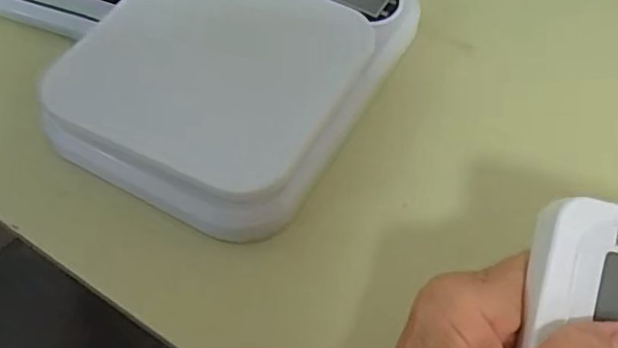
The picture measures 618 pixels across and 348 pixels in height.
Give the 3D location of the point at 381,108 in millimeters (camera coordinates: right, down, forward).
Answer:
(40, -36, 330)

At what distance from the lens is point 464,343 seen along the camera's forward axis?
0.194m

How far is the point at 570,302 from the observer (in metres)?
0.201

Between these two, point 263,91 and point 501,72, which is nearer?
point 263,91

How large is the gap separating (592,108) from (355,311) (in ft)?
0.617

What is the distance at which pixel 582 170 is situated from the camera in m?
0.320

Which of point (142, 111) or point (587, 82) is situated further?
point (587, 82)

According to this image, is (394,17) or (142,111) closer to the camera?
(142,111)

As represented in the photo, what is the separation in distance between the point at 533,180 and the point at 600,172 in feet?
0.138

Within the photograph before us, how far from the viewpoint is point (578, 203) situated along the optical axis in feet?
0.671

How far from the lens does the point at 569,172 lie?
318 mm

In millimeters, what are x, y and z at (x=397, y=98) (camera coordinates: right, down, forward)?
(49, -42, 334)

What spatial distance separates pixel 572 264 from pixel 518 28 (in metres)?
0.215

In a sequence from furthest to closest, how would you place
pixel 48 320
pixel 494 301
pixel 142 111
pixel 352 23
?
pixel 48 320 > pixel 352 23 > pixel 142 111 > pixel 494 301

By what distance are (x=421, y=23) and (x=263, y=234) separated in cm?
17.3

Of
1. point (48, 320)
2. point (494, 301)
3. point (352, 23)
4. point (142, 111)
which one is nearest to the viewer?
point (494, 301)

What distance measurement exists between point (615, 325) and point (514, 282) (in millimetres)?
35

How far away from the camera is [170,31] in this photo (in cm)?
32.3

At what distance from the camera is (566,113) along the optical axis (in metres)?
0.342

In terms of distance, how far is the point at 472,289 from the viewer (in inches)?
7.96

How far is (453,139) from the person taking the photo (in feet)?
1.052

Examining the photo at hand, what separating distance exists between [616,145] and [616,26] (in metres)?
0.094

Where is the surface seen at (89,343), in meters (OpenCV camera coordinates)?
(-0.371, 0.287, 1.013)
